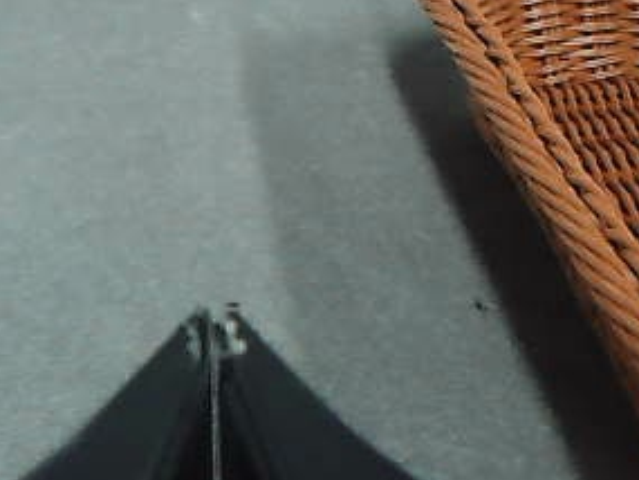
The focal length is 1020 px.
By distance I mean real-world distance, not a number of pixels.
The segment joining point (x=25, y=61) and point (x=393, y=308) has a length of 20.0 cm.
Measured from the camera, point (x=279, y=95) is 39.7 cm away.
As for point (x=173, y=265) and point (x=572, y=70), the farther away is point (x=572, y=70).
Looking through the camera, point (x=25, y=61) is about 41.0 cm away.
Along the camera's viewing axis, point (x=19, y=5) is 44.8 cm out.
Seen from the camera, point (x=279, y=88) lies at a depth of 40.0 cm.
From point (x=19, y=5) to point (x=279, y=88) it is 13.8 cm.
